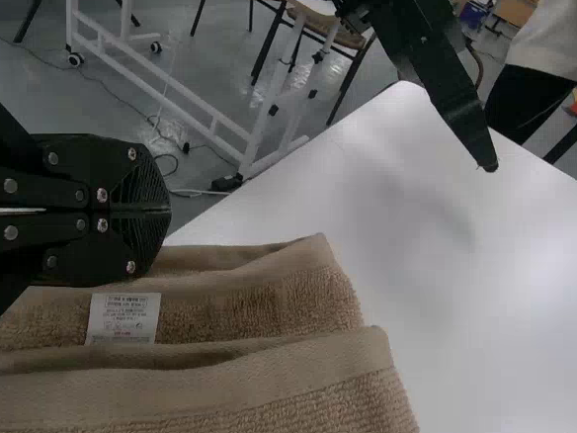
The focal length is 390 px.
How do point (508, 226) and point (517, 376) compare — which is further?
point (508, 226)

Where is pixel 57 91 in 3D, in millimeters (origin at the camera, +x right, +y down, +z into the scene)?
(-936, -510, 1584)

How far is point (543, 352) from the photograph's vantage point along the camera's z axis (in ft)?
0.960

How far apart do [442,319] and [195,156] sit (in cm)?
144.7

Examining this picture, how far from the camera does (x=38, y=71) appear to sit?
162.0 cm

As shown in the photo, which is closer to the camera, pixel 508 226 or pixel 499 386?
pixel 499 386

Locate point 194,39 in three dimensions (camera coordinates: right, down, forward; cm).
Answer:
(-57.8, -109.2, 237.2)

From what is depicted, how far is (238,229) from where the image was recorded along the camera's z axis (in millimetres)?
271

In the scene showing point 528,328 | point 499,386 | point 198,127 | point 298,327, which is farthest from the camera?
point 198,127

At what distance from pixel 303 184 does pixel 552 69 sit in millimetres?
1630

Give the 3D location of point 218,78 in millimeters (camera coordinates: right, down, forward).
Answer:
(-386, -768, 2154)

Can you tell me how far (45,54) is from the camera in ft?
5.631

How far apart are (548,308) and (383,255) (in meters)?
0.162

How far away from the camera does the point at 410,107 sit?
540mm

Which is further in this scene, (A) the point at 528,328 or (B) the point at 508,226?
(B) the point at 508,226

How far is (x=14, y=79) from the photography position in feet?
5.069

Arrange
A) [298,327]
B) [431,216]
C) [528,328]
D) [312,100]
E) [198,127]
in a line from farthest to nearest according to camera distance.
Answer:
[312,100]
[198,127]
[431,216]
[528,328]
[298,327]

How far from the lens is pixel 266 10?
10.377 ft

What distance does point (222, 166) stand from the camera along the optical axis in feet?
5.319

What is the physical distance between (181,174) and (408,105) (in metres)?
1.125

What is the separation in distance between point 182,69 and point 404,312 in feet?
6.915

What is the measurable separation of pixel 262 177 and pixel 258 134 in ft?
3.540

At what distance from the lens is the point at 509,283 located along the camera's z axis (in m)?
0.338
